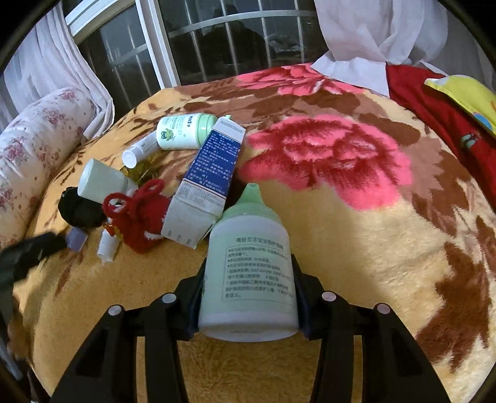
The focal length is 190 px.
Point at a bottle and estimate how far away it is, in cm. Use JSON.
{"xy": [248, 298], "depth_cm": 7.1}
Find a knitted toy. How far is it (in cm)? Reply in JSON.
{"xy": [138, 216], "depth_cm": 14.0}
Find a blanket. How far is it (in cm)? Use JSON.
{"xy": [381, 211], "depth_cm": 14.1}
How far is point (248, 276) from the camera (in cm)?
7.7
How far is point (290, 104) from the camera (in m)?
0.285
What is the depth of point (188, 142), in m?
0.212
